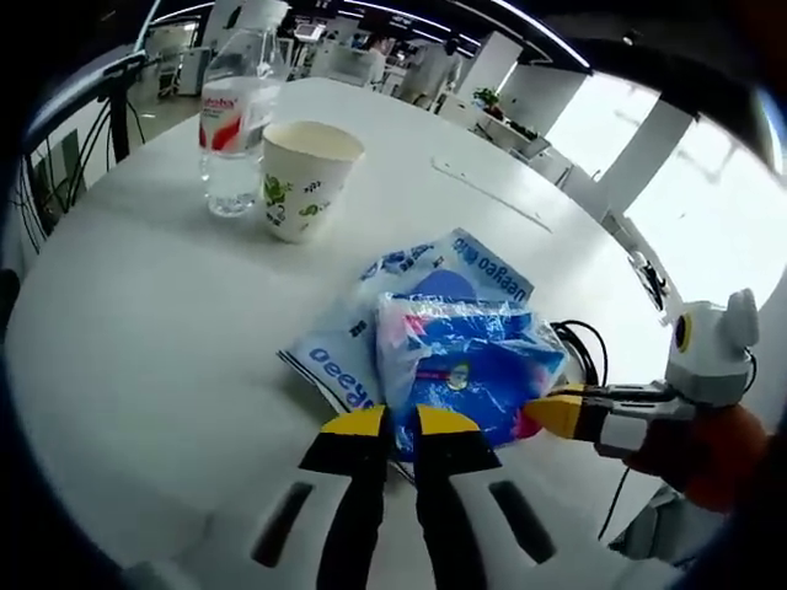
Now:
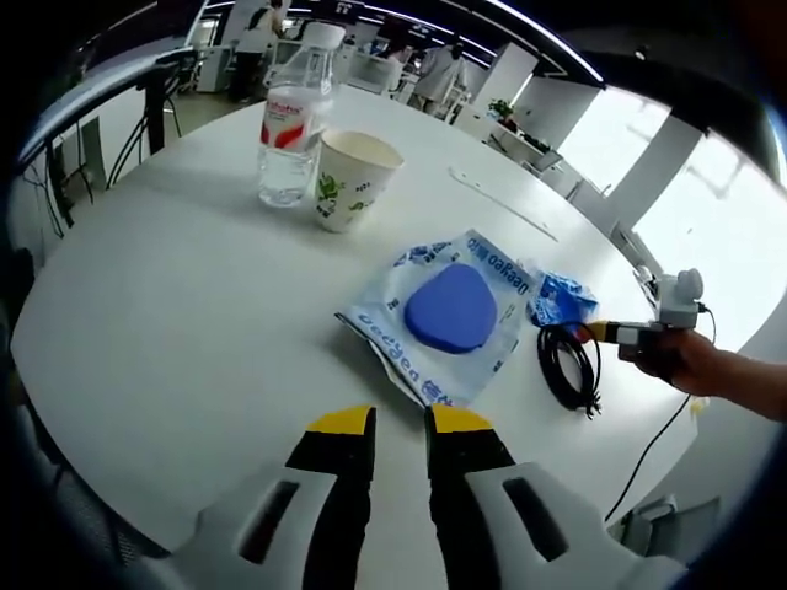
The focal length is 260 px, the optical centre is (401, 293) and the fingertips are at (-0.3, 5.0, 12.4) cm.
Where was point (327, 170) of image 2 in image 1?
[271, 170]
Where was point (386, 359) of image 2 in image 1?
[342, 407]
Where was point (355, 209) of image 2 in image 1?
[309, 214]
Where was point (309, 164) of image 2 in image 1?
[257, 164]
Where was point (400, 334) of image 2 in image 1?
[366, 368]
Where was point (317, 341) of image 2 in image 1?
[268, 381]
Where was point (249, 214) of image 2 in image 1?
[196, 229]
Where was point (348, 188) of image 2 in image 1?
[296, 190]
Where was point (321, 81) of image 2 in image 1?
[259, 65]
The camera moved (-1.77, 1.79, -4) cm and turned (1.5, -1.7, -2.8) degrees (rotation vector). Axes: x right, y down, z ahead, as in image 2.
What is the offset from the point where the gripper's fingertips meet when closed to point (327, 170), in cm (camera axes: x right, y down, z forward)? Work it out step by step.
Same point in image 1: (271, 170)
Lens distortion: too large to triangulate
Depth ≈ 18.6 cm
Right of the camera ≈ -5.9 cm
Down from the camera ≈ -9.9 cm
Offset = (right, down, depth) - fingertips = (-5.9, -9.9, 18.6) - (-0.3, 5.0, 12.4) = (-5.6, -14.9, 6.2) cm
Is that point where the fingertips would close? no
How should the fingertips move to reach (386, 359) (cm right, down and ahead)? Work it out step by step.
Same point in image 1: (342, 407)
Lens distortion: too large to triangulate
Depth ≈ 15.4 cm
Right of the camera = (x - centre x) × depth / focal length = (386 - 401) × 15.4 / 260 = -0.9 cm
Down from the camera = (y - centre y) × depth / focal length = (359 - 293) × 15.4 / 260 = 3.9 cm
Offset = (right, down, depth) - fingertips = (-0.9, 3.9, 15.4) - (-0.3, 5.0, 12.4) = (-0.6, -1.1, 3.0) cm
Is that point where the fingertips would close? no
